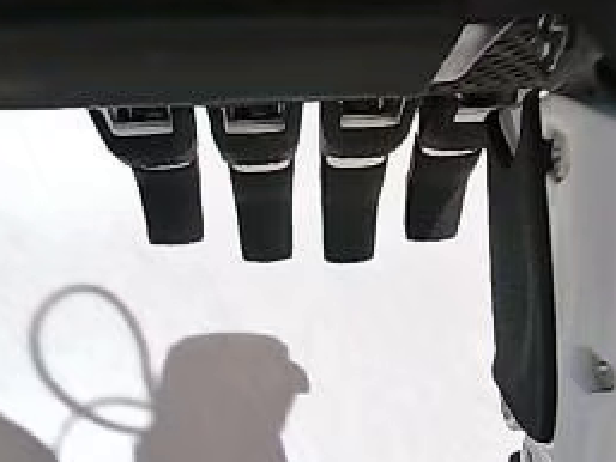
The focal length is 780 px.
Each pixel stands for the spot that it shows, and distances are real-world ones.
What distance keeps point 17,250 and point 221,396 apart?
163 mm

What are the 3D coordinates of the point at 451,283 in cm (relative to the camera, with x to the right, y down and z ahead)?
(10.2, 3.8, 54.9)

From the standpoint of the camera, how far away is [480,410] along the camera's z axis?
521 mm

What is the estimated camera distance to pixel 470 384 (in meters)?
0.53

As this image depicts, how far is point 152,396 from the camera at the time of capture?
1.586 ft

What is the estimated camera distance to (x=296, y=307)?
0.52 metres

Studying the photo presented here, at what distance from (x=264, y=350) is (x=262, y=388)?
0.03 metres

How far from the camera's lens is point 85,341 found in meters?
0.49

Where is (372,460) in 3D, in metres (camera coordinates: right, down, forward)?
(0.042, 0.152, 0.495)

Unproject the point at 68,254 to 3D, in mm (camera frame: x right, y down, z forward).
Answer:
(-158, 17, 508)

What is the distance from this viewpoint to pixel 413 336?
0.53 metres

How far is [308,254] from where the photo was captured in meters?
0.54

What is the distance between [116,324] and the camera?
0.50 metres

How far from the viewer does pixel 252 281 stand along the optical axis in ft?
1.72
